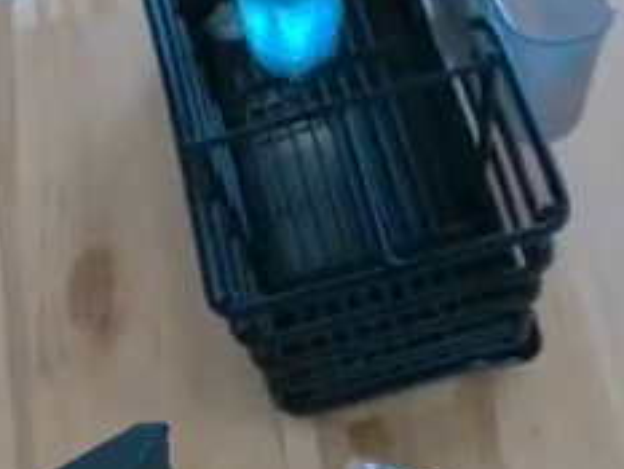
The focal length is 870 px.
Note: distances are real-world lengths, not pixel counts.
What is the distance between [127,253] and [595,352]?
153 mm

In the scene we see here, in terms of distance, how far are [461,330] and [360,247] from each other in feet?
0.176

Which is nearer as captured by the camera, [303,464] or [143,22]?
[303,464]

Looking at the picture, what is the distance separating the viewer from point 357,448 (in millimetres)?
256

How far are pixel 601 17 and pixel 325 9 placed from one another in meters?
0.062

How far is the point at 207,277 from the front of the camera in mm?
175

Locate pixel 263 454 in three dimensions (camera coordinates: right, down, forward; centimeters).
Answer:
(-1.4, 6.6, 25.9)

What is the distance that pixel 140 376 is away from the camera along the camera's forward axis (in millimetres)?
275

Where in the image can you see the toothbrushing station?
[373, 223]

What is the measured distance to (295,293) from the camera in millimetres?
181

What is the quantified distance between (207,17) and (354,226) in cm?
9.2

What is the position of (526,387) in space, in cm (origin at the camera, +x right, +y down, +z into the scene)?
(6.4, 4.6, 25.5)

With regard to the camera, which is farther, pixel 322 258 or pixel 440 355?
pixel 322 258

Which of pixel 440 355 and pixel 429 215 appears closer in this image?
pixel 440 355

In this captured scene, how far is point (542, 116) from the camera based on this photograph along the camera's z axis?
0.209 metres

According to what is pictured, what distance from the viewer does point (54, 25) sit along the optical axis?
1.092 feet

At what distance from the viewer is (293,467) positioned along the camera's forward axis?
0.256 meters

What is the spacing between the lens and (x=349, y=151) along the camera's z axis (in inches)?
11.27
